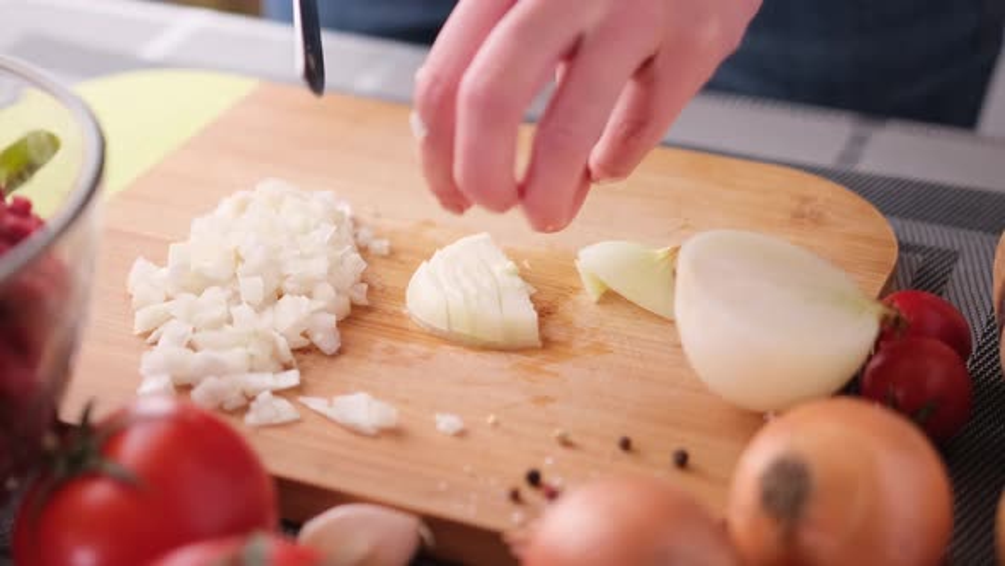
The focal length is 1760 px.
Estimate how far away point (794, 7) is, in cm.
90.3
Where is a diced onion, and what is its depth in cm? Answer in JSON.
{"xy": [249, 299], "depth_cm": 67.2}
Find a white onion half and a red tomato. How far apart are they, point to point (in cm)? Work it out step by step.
White onion half: at (769, 319), depth ≈ 60.2 cm
Red tomato: at (922, 384), depth ≈ 60.6 cm
Offset across the image ≈ 5.8 cm
Depth offset = 60.6 - 60.2 = 0.4 cm
Straight-line distance = √(offset across the image² + depth offset²) = √(5.8² + 0.4²) = 5.8 cm
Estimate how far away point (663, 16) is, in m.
0.61
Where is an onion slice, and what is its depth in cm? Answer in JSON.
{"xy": [474, 297], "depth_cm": 67.7}
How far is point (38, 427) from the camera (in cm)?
53.8
